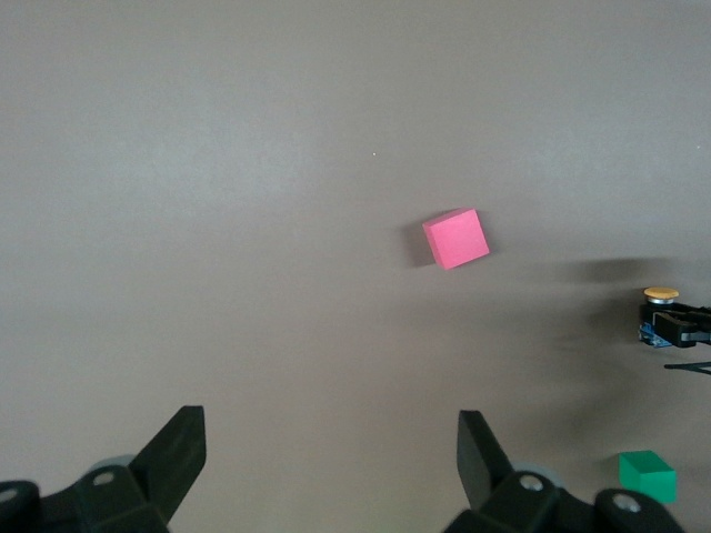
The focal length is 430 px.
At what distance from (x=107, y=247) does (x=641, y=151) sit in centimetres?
73.9

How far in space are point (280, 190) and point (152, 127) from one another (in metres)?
0.187

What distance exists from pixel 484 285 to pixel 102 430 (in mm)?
599

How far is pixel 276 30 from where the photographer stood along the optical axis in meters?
0.547

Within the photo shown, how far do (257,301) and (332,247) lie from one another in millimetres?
131

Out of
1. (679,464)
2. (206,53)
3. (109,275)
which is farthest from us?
(679,464)

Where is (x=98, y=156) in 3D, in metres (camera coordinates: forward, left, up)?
(0.571, 0.349, 0.154)

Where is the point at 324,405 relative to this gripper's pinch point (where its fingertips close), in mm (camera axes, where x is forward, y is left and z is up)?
(465, 39, -135)

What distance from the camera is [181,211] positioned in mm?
583

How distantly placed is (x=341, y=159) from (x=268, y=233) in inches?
5.56

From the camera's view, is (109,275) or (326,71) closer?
(326,71)

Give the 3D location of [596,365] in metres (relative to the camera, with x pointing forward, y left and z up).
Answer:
(0.620, -0.344, -0.137)

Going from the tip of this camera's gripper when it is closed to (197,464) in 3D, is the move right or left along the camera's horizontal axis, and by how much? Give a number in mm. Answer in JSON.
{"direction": "left", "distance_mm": 44}

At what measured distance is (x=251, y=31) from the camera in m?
0.547

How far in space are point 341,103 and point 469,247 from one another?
0.817 feet

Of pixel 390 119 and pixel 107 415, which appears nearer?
pixel 390 119

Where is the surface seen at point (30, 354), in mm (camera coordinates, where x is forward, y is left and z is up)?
(616, 474, -121)

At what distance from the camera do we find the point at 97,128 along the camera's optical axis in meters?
0.565

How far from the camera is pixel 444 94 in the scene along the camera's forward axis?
56.1 cm

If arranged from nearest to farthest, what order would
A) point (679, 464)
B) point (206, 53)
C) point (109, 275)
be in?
point (206, 53) < point (109, 275) < point (679, 464)

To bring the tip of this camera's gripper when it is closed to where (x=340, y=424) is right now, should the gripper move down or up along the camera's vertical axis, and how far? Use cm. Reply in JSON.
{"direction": "down", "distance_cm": 16.4}

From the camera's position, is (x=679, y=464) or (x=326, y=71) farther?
(x=679, y=464)

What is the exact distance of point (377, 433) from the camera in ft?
2.088

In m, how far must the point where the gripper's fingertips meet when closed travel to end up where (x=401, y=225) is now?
0.446

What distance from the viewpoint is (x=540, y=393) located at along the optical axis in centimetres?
62.7

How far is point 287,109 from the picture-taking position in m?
0.563

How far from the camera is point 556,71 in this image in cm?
55.6
